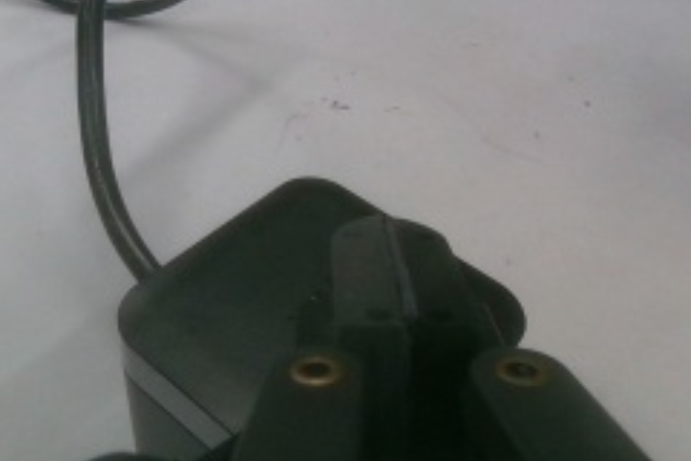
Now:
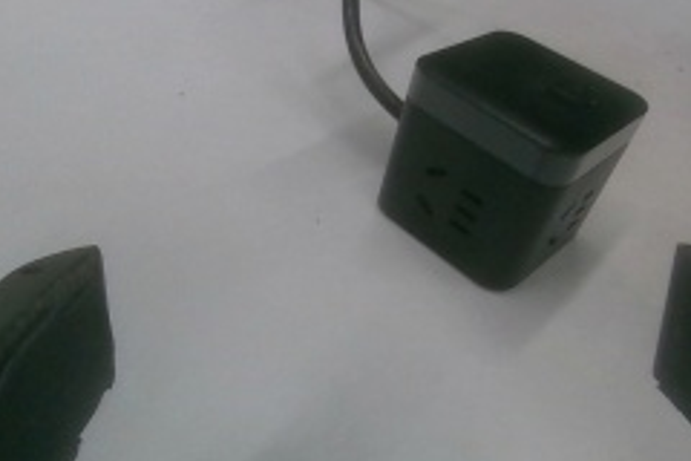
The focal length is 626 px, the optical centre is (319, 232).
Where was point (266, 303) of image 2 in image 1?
out of view
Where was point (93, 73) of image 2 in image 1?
out of view
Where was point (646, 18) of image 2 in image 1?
[545, 28]
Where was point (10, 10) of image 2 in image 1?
out of view
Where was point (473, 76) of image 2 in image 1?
[213, 330]
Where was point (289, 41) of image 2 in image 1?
[51, 144]
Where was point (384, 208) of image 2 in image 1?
out of view
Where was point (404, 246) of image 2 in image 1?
out of view
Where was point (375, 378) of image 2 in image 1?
out of view
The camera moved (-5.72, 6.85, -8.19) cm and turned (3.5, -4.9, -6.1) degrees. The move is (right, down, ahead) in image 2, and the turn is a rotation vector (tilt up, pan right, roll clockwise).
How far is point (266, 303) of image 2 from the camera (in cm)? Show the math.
In image 1: out of view, so can't triangulate
Depth ~ 18.4 cm
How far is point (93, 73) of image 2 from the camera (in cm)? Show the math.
In image 1: out of view, so can't triangulate
Depth ~ 26.0 cm
